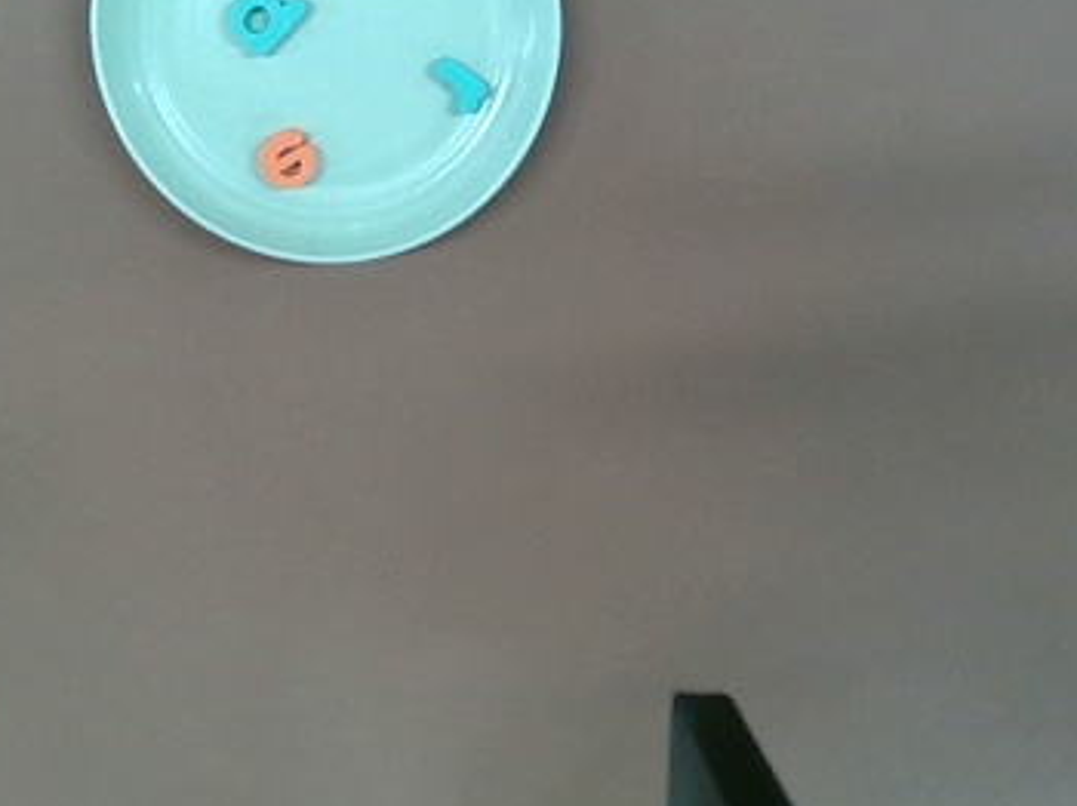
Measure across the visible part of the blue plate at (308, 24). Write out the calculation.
True span ≈ 19.6 cm
Opposite edges: (93, 24), (558, 24)
Span in pixels = 558 - 93 = 465 px
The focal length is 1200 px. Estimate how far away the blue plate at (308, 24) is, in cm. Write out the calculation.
Depth = focal length × true span / span in pixels = 1200 × 19.6 / 465 = 50.6 cm
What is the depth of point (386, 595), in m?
0.599
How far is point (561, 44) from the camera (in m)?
0.530
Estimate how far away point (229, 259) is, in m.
0.553
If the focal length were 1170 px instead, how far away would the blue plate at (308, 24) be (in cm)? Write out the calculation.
Depth = focal length × true span / span in pixels = 1170 × 19.6 / 465 = 49.3 cm
